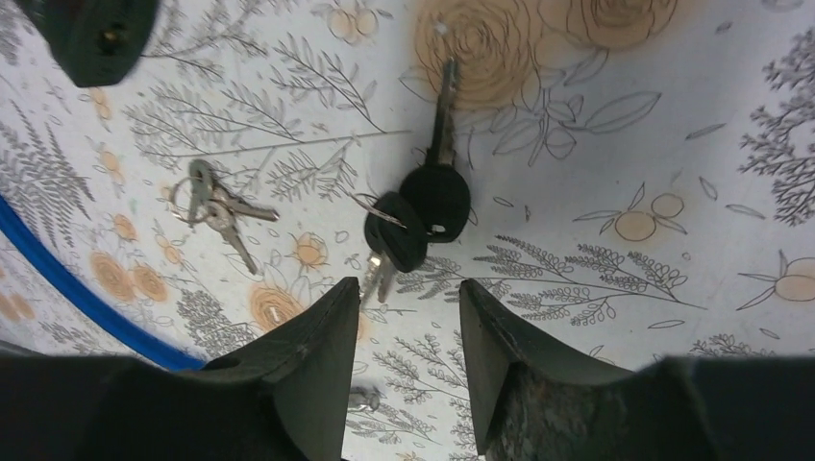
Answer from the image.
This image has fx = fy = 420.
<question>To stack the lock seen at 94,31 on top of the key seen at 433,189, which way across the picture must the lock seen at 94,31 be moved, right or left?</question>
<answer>right</answer>
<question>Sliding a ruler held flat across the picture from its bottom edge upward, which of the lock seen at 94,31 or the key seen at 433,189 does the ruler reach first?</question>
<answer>the key</answer>
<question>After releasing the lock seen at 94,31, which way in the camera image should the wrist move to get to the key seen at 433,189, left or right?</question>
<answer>right</answer>
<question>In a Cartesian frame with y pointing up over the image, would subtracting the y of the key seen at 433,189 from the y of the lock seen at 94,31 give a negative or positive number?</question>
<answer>positive</answer>
